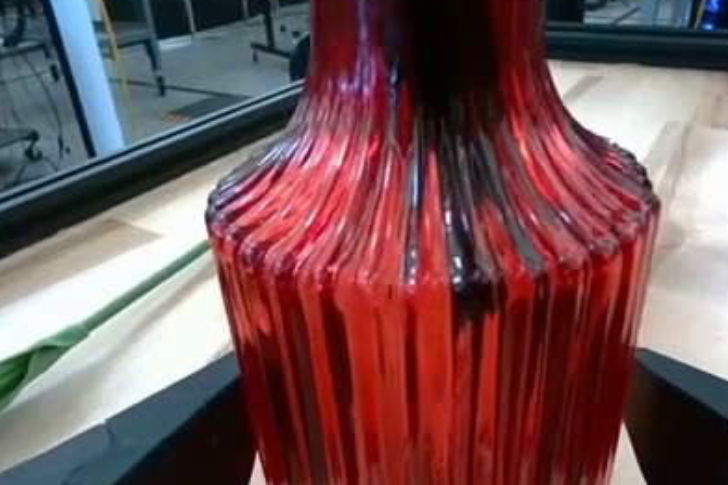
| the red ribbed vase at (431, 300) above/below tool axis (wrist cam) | 3 centimetres up. |
